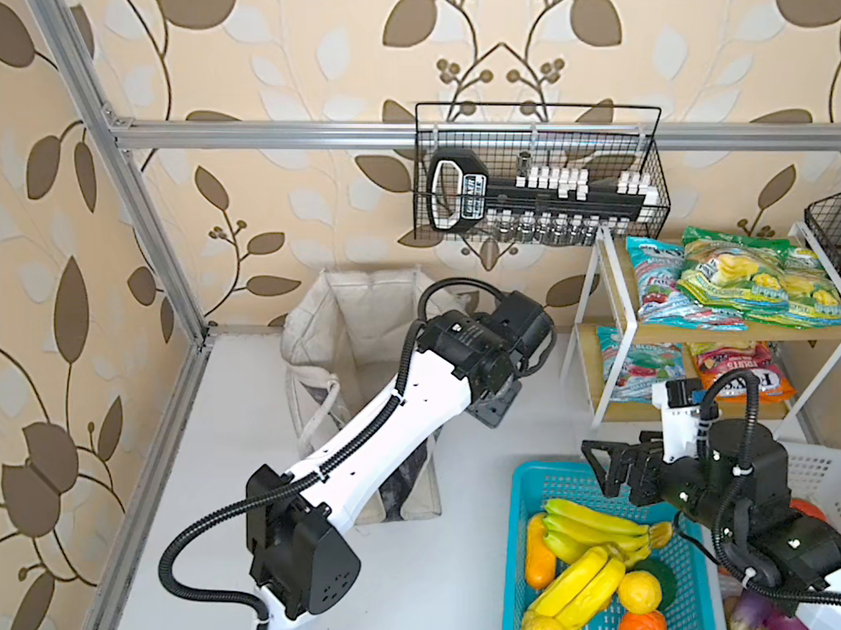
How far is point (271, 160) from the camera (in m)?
0.988
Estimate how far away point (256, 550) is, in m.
0.555
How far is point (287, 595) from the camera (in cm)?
54.3
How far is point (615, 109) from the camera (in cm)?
91.8
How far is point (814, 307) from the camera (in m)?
0.755
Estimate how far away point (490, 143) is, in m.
0.931
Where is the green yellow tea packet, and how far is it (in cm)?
(722, 270), 75.6 cm
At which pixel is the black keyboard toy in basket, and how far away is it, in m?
(544, 200), 0.845 m
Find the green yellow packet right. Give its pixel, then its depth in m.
(814, 298), 0.762 m
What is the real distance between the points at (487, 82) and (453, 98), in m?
0.053
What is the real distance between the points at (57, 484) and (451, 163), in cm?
70.2
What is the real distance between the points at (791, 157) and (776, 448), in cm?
65.0
